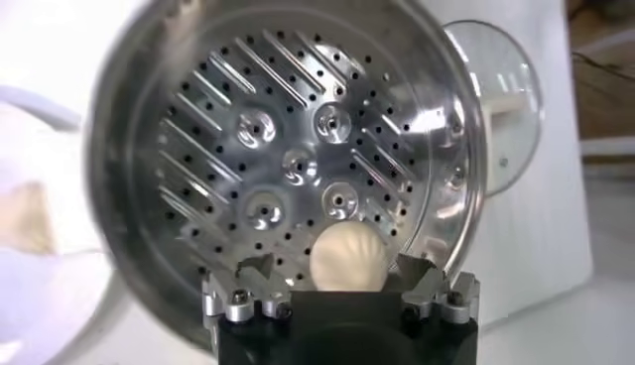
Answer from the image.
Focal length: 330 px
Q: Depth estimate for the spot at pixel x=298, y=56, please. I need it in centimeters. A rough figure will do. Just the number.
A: 30
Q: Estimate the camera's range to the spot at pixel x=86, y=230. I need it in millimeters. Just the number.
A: 213
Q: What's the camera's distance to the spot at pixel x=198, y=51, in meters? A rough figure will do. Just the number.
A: 0.27
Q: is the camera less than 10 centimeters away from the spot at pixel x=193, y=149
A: nope
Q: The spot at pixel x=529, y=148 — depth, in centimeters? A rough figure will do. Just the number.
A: 58
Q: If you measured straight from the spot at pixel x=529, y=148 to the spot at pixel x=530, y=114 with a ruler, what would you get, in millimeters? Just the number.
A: 59
